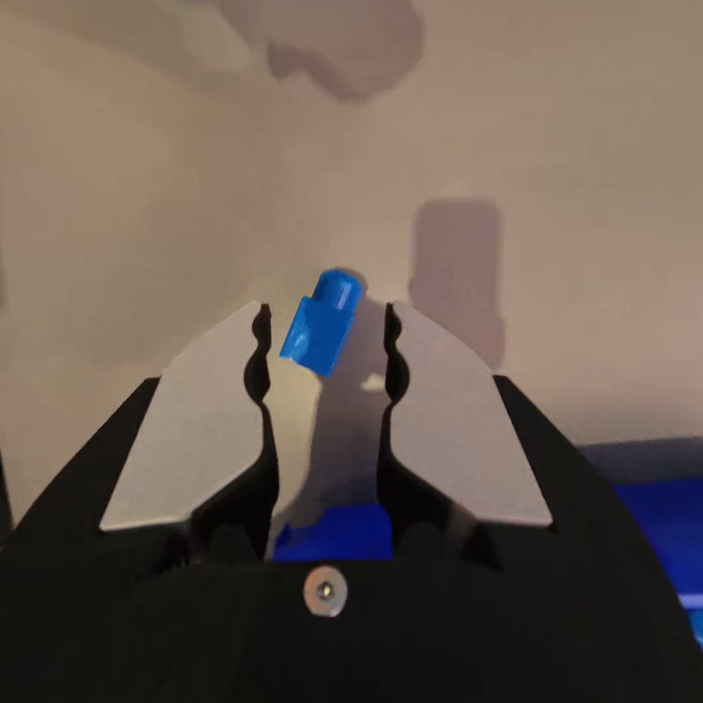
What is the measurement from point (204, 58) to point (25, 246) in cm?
18.3

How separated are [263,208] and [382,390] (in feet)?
0.46

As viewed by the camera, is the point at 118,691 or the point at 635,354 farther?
the point at 635,354

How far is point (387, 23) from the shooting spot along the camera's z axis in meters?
0.22

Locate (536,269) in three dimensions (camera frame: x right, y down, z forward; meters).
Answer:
(0.107, -0.050, 0.226)

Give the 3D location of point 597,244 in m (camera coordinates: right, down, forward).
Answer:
(0.139, -0.063, 0.221)

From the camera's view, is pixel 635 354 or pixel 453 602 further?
pixel 635 354

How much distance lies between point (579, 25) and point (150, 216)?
0.28 meters

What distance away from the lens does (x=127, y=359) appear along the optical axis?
25.7cm

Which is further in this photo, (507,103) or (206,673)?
(507,103)

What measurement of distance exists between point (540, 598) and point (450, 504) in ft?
0.06

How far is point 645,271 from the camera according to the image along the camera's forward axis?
0.22m

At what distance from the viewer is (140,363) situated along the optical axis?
257 millimetres

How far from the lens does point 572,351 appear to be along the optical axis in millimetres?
230

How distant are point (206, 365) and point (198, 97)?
0.748ft

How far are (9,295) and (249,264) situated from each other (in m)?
0.18

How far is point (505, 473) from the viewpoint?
0.07 meters

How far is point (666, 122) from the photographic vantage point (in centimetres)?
21.1

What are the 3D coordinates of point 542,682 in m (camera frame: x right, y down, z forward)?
(0.021, 0.037, 0.046)

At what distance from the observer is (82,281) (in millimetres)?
254

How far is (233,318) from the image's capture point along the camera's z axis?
4.49 inches
